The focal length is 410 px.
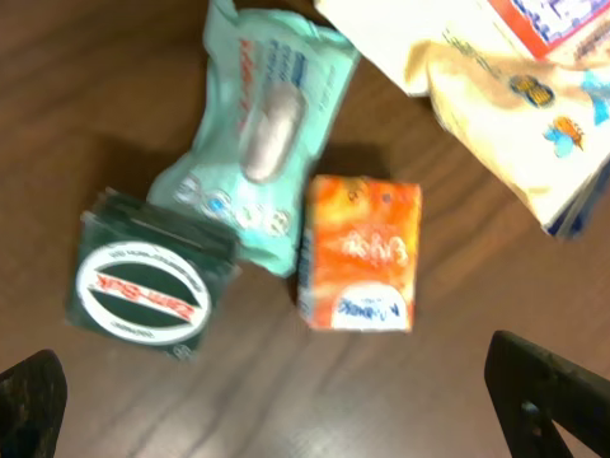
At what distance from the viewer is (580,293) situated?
0.891 feet

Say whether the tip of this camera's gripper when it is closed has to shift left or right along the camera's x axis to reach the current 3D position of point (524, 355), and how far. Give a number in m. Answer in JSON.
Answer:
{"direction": "right", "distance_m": 0.053}

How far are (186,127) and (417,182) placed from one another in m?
0.128

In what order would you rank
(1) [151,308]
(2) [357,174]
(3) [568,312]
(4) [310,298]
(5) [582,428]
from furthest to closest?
(3) [568,312]
(2) [357,174]
(4) [310,298]
(1) [151,308]
(5) [582,428]

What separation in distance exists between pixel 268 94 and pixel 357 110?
0.065 meters

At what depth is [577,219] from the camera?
0.191 meters

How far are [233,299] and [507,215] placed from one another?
0.166m

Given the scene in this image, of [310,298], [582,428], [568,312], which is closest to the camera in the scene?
[582,428]

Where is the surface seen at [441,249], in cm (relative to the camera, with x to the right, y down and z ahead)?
(7.7, 1.2, 24.2)

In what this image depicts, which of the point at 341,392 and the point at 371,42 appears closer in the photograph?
the point at 371,42

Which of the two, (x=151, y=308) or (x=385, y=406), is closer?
(x=151, y=308)

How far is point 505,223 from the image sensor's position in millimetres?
253

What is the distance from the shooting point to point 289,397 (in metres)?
0.225

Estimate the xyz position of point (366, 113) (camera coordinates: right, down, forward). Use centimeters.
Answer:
(3.2, -6.1, 22.3)

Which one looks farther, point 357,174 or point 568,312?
point 568,312

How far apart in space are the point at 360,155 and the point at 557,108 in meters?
0.088

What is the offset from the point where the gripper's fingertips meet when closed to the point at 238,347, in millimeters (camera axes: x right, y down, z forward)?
(-26, 28, 120)

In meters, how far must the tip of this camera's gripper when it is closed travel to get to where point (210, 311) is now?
0.084

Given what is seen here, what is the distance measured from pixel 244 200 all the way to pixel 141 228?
4.4cm

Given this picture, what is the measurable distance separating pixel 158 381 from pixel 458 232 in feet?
0.600

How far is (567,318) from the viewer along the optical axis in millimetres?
270

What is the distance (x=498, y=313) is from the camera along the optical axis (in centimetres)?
25.7

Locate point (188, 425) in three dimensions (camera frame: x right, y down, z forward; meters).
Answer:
(-0.061, 0.103, 0.211)

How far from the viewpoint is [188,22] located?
0.193 m

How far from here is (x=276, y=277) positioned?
0.710 ft

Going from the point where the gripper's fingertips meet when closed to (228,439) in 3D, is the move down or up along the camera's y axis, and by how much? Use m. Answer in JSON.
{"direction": "down", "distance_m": 0.078}

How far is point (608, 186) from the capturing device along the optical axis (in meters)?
0.270
